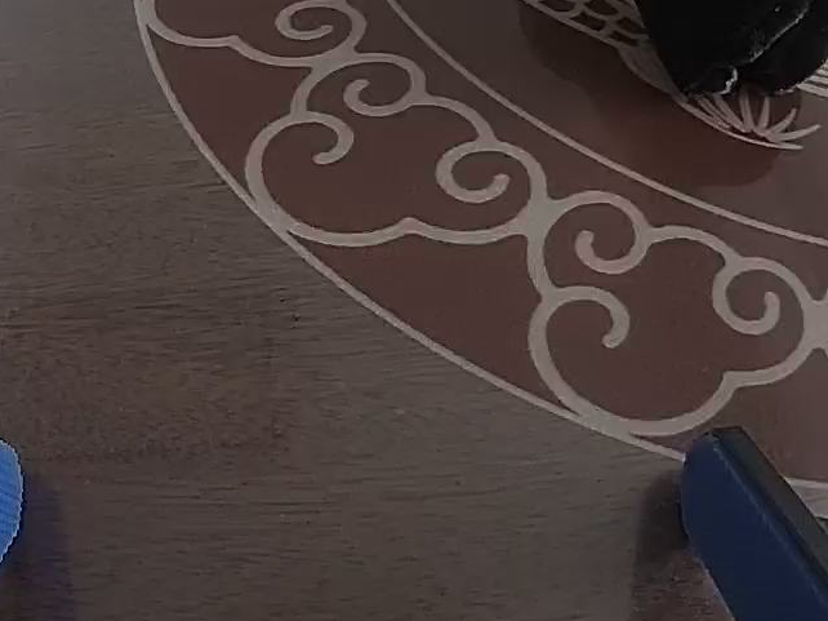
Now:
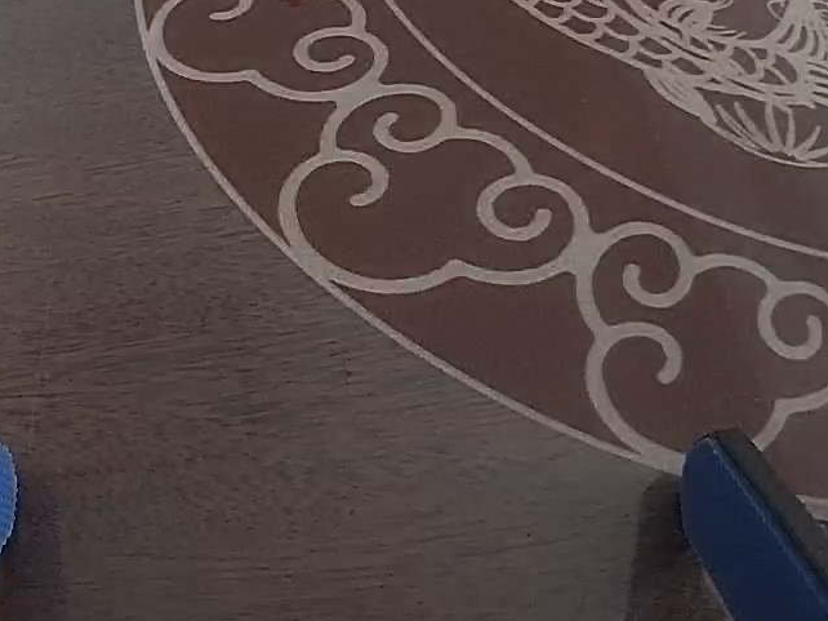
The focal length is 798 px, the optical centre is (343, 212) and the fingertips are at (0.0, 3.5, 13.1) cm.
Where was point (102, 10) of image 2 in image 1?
out of view
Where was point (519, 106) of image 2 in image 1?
[488, 77]
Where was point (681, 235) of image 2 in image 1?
[640, 206]
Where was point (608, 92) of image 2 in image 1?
[579, 67]
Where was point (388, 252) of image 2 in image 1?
[346, 207]
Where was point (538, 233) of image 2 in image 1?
[494, 196]
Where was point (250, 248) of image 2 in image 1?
[215, 199]
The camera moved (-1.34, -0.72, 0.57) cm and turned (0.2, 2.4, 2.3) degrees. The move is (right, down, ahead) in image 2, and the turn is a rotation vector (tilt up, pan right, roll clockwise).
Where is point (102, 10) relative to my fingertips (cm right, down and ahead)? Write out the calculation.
Same point in image 1: out of view, so can't triangulate
Estimated depth ~ 17.9 cm
Right of the camera ~ -5.7 cm
Down from the camera ~ -4.8 cm
Offset = (right, down, depth) - fingertips = (-5.7, -4.8, 17.9) - (0.0, 3.5, 13.1) = (-5.7, -8.3, 4.8) cm
If I closed now, would that point be between the fingertips? no
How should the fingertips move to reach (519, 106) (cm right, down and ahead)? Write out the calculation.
Same point in image 1: (488, 77)
Lens distortion: small
Corrected for the turn = (488, 77) rotated by (-0.2, -2.4, -2.3) degrees = (448, 76)
Disparity in x = 448 - 519 = -71 px
Pixels from centre = 448 - 343 = 105 px
Depth = (focal length * move right - pixels from centre * move ahead) / disparity = (798 * (-1.34) - 105 * 0.57) / (-71) = (-1069.32 - 59.85) / (-71) = -1129.17 / (-71) = 15.9 cm
Right of the camera = (x - centre x) * depth / focal length = (519 - 343) * 15.9 / 798 = 3.5 cm
Down from the camera = (y - centre y) * depth / focal length = (106 - 212) * 15.9 / 798 = -2.1 cm
Offset = (right, down, depth) - fingertips = (3.5, -2.1, 15.9) - (0.0, 3.5, 13.1) = (3.5, -5.6, 2.8) cm
If I closed now, would that point be between the fingertips? no
